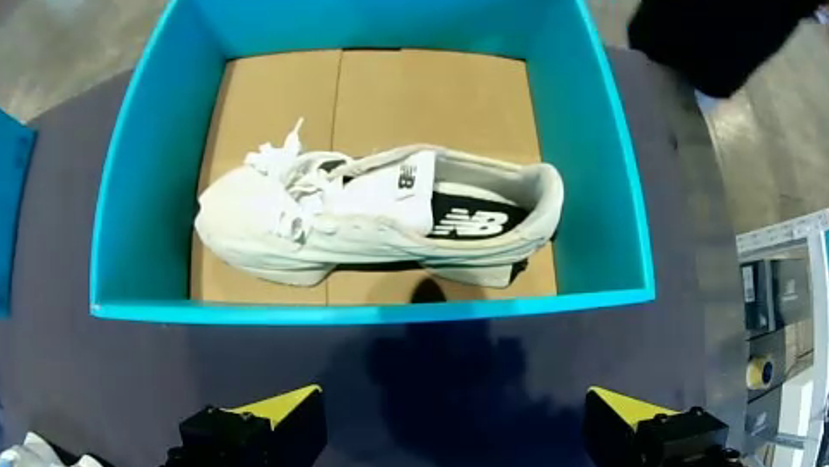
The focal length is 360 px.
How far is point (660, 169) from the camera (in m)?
0.391
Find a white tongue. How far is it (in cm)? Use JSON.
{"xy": [395, 192], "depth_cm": 21.0}
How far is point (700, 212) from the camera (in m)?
0.400
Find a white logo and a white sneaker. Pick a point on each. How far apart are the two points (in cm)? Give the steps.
White logo: pixel (461, 224), depth ≈ 26.5 cm
White sneaker: pixel (292, 216), depth ≈ 21.9 cm
Gap across the image ≈ 11.1 cm
Depth gap = 26.5 - 21.9 = 4.6 cm
Total distance = sqrt(gap across the image^2 + depth gap^2) = sqrt(11.1^2 + 4.6^2) = 12.0 cm
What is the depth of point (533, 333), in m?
0.332
